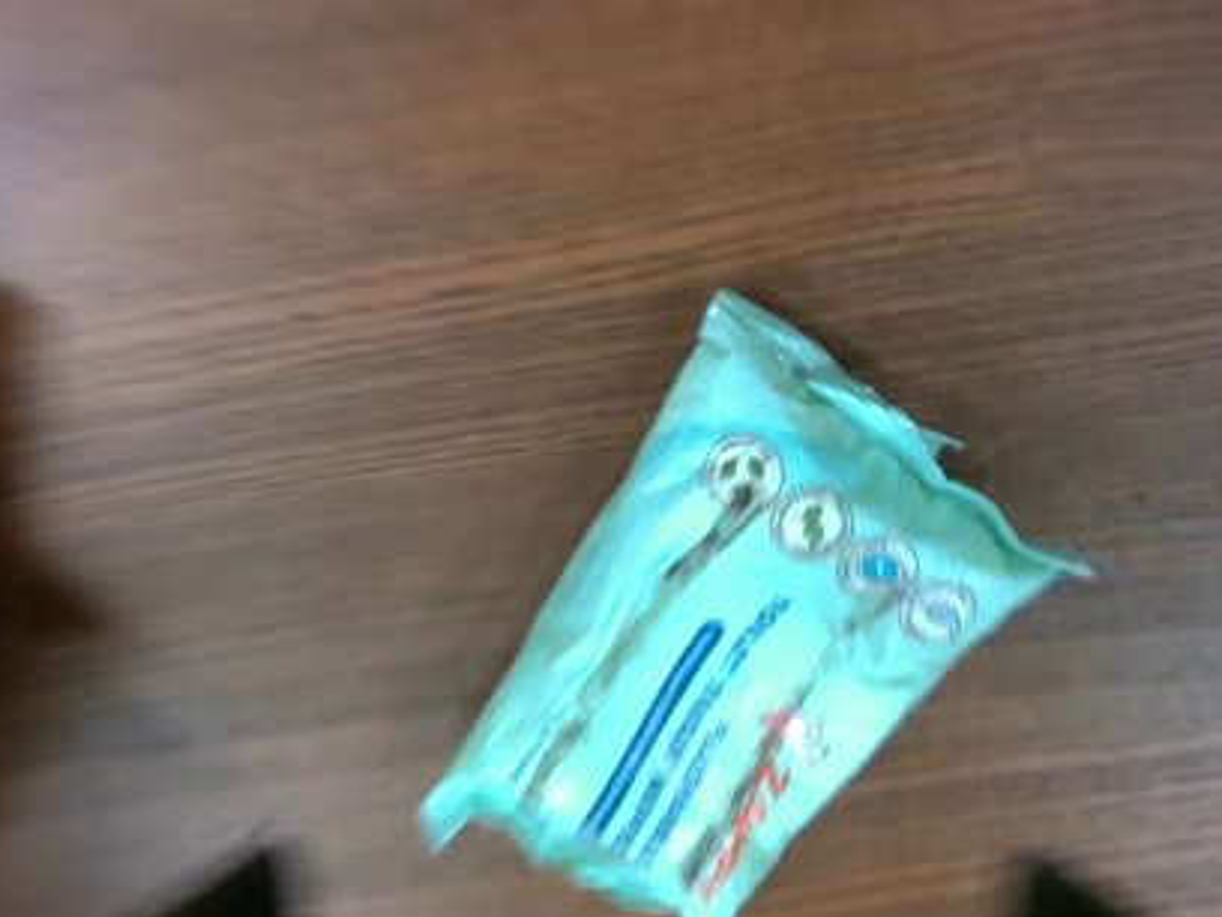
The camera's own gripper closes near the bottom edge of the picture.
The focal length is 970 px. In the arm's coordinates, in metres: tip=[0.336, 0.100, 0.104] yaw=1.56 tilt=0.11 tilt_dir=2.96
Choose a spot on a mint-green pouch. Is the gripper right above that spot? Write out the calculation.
Mint-green pouch: at (789, 579)
Spot straight below the gripper: (642, 591)
Gap right in the image ≈ 0.026 m
Gap up in the image ≈ 0.003 m
Image right, in the arm's axes = (cos(yaw), sin(yaw)) = (cos(1.56), sin(1.56)) = (0.011, 1.000)
Image up, in the arm's axes = (-sin(yaw), cos(yaw)) = (-1.000, 0.011)
Move = gap right × image right + gap up × image up = 0.026 × (0.011, 1.000) + 0.003 × (-1.000, 0.011) = (-0.003, 0.026) m
Target = tip + move = (0.336, 0.100) + (-0.003, 0.026) = (0.333, 0.126) m
Distance to move = √((-0.003)² + 0.026²) = 0.026 m
Lined up (within 0.02 m)? 0.026 ≥ 0.02, so no
